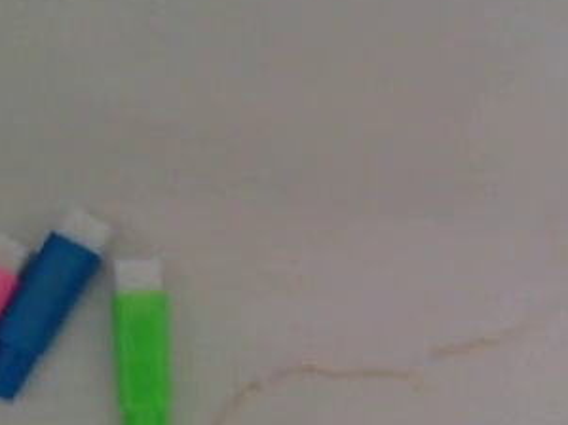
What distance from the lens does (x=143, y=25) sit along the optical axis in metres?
0.183

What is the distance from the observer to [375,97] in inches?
7.39

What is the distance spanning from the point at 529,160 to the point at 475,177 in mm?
16

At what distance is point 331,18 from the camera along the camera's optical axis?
0.622ft

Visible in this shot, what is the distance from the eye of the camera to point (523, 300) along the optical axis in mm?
184

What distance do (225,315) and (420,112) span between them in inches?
2.76

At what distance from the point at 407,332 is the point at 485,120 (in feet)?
0.193

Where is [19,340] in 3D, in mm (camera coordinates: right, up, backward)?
(-52, -26, -155)

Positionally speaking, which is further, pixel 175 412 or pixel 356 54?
pixel 356 54

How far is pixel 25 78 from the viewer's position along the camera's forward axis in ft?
0.580

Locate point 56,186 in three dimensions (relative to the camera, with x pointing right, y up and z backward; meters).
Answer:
(-0.049, 0.005, -0.174)

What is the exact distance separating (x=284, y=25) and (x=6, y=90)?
2.52 inches

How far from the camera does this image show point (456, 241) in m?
0.185

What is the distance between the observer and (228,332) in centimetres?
17.3

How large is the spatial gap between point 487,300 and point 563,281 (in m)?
0.022

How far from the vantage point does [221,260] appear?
6.92 inches

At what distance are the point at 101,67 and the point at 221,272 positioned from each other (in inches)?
2.10

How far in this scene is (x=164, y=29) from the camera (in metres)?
0.183

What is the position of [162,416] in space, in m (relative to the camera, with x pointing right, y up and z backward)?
(-0.026, -0.044, -0.161)
